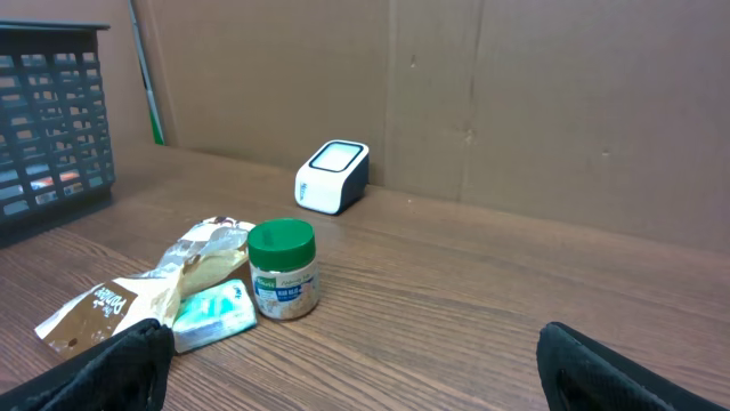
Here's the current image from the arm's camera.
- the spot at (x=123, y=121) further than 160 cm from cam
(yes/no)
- No
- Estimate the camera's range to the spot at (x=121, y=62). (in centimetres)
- ~96.6 cm
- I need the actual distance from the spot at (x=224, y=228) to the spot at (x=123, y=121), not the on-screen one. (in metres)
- ~0.810 m
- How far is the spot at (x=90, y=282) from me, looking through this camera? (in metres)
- ~0.433 m
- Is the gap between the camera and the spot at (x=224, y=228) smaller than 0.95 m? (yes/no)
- Yes
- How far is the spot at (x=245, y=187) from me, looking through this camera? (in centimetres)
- ~70.9 cm
